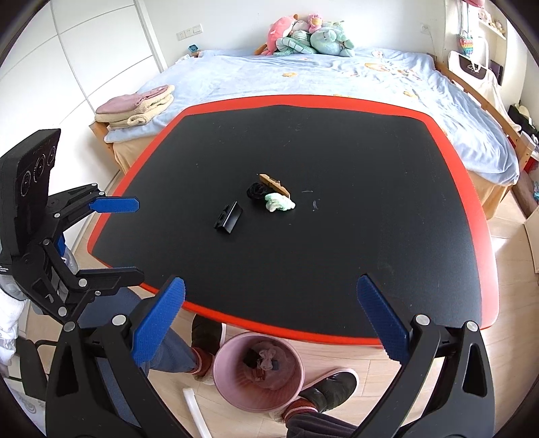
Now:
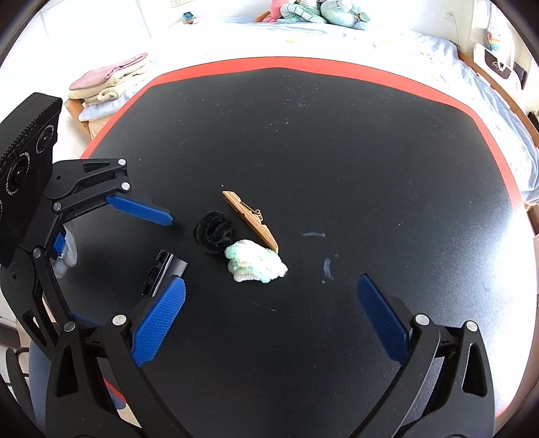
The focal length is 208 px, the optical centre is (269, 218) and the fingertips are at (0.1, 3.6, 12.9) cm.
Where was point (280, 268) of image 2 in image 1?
[292, 204]
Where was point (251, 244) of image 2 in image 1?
[277, 194]
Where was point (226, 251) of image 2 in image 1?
[265, 197]
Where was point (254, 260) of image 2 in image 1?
[279, 199]
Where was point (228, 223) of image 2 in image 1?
[264, 186]
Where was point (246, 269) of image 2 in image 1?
[276, 203]
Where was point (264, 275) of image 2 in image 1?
[285, 205]
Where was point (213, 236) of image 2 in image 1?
[258, 191]
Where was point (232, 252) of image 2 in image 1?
[268, 197]
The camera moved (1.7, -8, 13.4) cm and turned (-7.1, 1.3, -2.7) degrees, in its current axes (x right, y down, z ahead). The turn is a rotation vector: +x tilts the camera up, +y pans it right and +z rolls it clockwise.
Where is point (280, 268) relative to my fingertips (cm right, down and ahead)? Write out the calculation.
In image 1: (292, 204)
Lens distortion: small
With the camera's turn undone = (292, 204) rotated by (7.1, -1.3, 2.7) degrees = (289, 179)
Disparity in y = 179 − 268 = -89 px
Pixels from centre = 179 − 218 = -39 px
Depth = (focal length × move down − pixels from centre × move ahead) / disparity = (208 × (-8) − (-39) × 13.4) / (-89) = (-1664 − (-522.6)) / (-89) = -1141.4 / (-89) = 12.8 cm
Right of the camera = (x − centre x) × depth / focal length = (280 − 269) × 12.8 / 208 = 0.7 cm
Down from the camera = (y − centre y) × depth / focal length = (268 − 218) × 12.8 / 208 = 3.1 cm
From the fingertips = (right, down, depth) − fingertips = (0.7, 3.1, 12.8) − (0.1, 3.6, 12.9) = (0.6, -0.5, -0.1) cm
Between the fingers? yes
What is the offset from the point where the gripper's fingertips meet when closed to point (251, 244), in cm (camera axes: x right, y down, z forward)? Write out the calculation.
In image 1: (277, 194)
Lens distortion: small
With the camera's turn undone = (277, 194) rotated by (7.1, -1.3, 2.7) degrees = (274, 168)
Disparity in y = 168 − 244 = -76 px
Pixels from centre = 168 − 218 = -50 px
Depth = (focal length × move down − pixels from centre × move ahead) / disparity = (208 × (-8) − (-50) × 13.4) / (-76) = (-1664 − (-670)) / (-76) = -994 / (-76) = 13.1 cm
Right of the camera = (x − centre x) × depth / focal length = (251 − 269) × 13.1 / 208 = -1.1 cm
Down from the camera = (y − centre y) × depth / focal length = (244 − 218) × 13.1 / 208 = 1.6 cm
From the fingertips = (right, down, depth) − fingertips = (-1.1, 1.6, 13.1) − (0.1, 3.6, 12.9) = (-1.2, -2.0, 0.2) cm
Between the fingers? no
